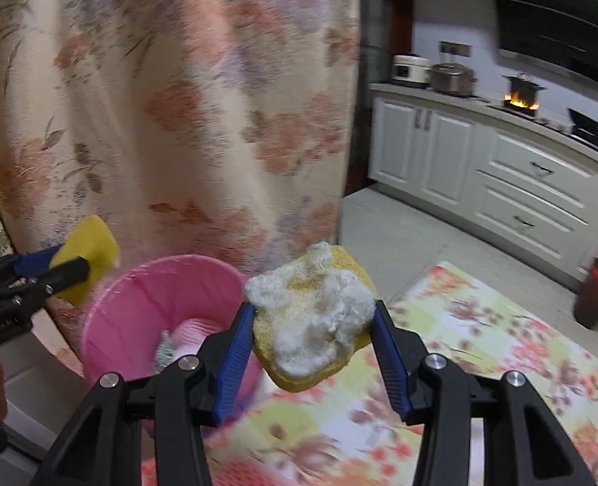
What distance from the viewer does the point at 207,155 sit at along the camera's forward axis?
343mm

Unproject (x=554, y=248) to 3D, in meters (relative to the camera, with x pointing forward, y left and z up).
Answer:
(1.048, -1.370, -0.035)

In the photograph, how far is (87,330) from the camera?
0.886 feet

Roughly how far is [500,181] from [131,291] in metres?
1.62

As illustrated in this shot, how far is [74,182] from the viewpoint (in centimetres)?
27.1

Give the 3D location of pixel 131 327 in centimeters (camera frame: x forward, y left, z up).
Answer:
(36.6, 25.9, -13.0)

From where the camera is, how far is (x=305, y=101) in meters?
0.44

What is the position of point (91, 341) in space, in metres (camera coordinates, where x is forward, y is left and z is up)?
(0.265, 0.261, -0.123)

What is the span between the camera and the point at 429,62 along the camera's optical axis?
1.41 meters

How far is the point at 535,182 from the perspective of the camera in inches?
41.06

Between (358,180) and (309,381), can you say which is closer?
(309,381)

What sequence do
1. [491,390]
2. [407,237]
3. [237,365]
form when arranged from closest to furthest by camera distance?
[491,390], [237,365], [407,237]

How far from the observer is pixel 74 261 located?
5.97 inches

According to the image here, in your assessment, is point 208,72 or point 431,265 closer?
point 208,72

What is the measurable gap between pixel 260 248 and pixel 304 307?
0.37m

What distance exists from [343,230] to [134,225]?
1.36 meters

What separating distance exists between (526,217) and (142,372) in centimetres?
170.1

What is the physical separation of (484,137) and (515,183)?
0.30 m

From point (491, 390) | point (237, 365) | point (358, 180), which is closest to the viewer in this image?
point (491, 390)

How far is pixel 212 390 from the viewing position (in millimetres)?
71

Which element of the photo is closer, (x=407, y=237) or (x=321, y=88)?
(x=321, y=88)

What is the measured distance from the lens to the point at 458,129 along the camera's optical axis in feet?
4.21

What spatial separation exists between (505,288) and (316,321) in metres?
1.49
